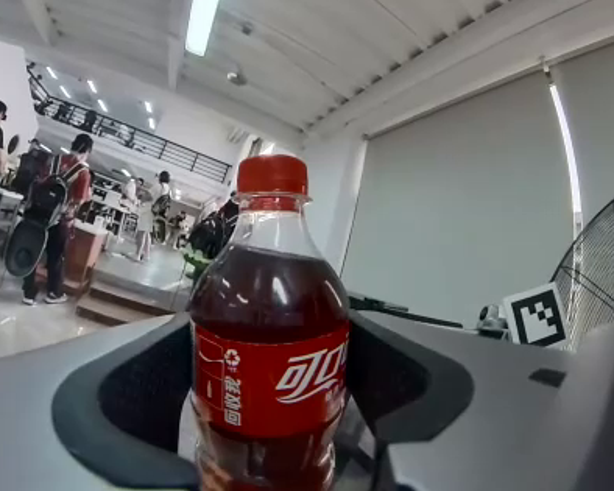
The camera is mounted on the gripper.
Say the depth of point 390,217.

1.93 meters.

What's the z-distance of point 147,47 from the camera?

1.63 meters.

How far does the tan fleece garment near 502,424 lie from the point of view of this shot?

I don't see a tan fleece garment.

Which one is closer to the lens, point 125,292 or the cola bottle near 268,367, in this image?

The cola bottle near 268,367.

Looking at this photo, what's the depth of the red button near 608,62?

I don't see any red button in this image.

